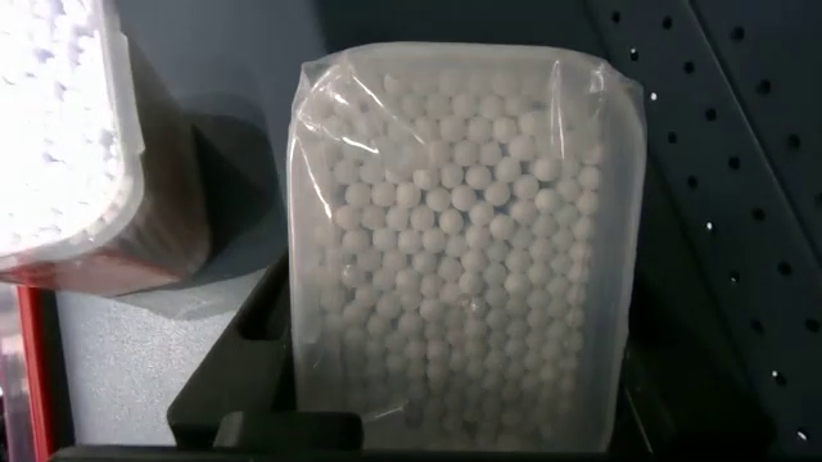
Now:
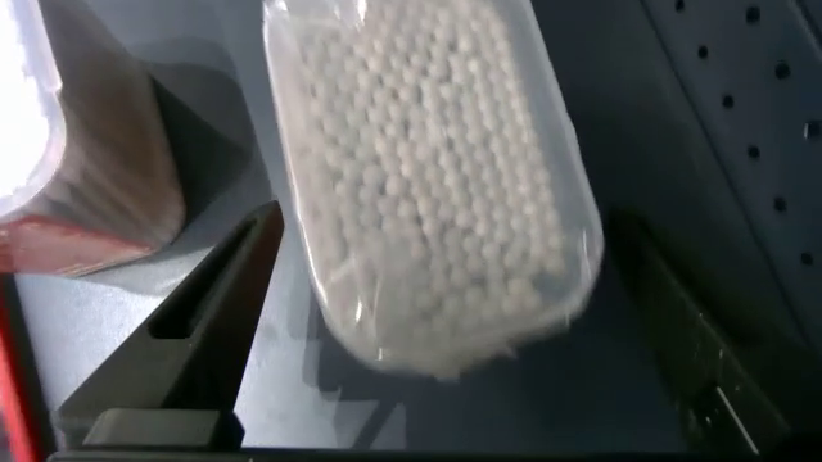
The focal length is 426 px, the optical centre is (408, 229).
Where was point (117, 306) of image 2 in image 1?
[144, 325]
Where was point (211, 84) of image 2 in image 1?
[244, 135]
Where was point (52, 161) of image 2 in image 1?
[129, 210]
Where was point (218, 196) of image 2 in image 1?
[242, 235]
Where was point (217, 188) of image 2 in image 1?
[241, 227]
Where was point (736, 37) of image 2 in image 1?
[695, 137]
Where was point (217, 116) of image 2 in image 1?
[247, 164]
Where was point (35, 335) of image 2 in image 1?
[67, 347]
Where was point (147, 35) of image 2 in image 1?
[193, 89]
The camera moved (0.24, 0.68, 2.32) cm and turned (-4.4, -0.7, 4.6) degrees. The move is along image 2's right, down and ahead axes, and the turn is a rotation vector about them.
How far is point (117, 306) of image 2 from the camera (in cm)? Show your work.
In image 1: (144, 325)
Lens distortion: small
Without the rotation = (144, 325) rotated by (4.4, 0.7, -4.6) degrees = (162, 311)
Shift in x = 162 - 117 = 45 px
Pixels from centre = 162 - 408 = -246 px
Depth = (focal length × move right - pixels from centre × move ahead) / shift = (426 × 0.24 - (-246) × 2.32) / 45 = (102.24 - (-570.72)) / 45 = 672.96 / 45 = 15.0 cm
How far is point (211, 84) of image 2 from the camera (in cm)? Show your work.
In image 1: (244, 135)
Lens distortion: small
Without the rotation = (244, 135) rotated by (4.4, 0.7, -4.6) degrees = (238, 114)
Shift in y = 114 - 84 = 30 px
Pixels from centre = 114 - 229 = -115 px
Depth = (focal length × move down - pixels from centre × move ahead) / shift = (426 × 0.68 - (-115) × 2.32) / 30 = (289.68 - (-266.8)) / 30 = 556.48 / 30 = 18.5 cm
